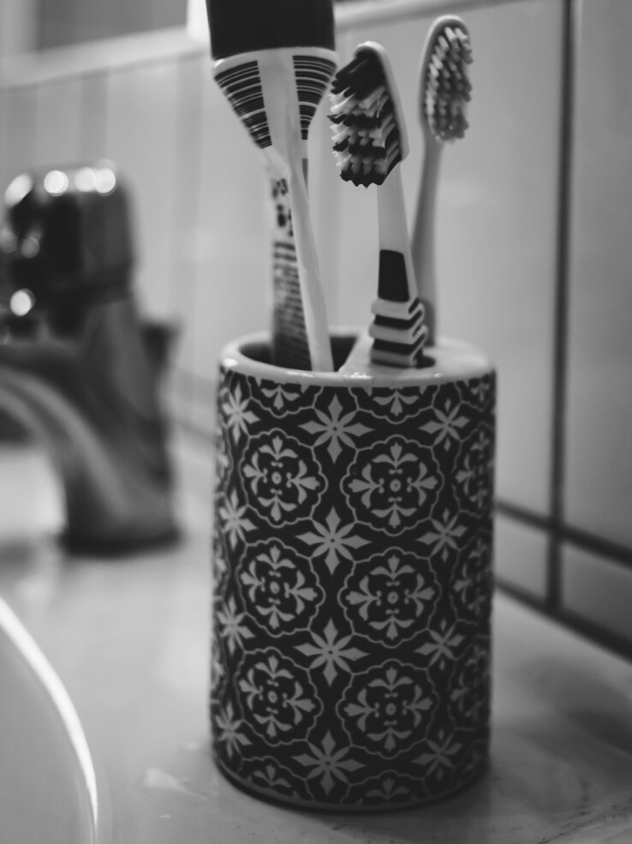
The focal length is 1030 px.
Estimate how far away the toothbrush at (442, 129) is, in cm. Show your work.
Edge pixels: (448, 16), (434, 343)
Physical span parallel to the image plane: about 10.9 cm
Span in pixels = sqrt((448 - 434)^2 + (343 - 16)^2) = 327 px
Depth = focal length * physical span / span in pixels = 1030 * 10.9 / 327 = 34.3 cm
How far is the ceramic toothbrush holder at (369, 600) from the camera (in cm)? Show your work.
Edge pixels: (354, 334), (345, 810)
Physical span parallel to the image plane: about 14.1 cm
Span in pixels = sqrt((354 - 345)^2 + (810 - 334)^2) = 476 px
Depth = focal length * physical span / span in pixels = 1030 * 14.1 / 476 = 30.5 cm
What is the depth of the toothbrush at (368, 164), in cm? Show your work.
Edge pixels: (357, 47), (398, 367)
Physical span parallel to the image plane: about 8.8 cm
Span in pixels = sqrt((398 - 357)^2 + (367 - 47)^2) = 323 px
Depth = focal length * physical span / span in pixels = 1030 * 8.8 / 323 = 28.1 cm
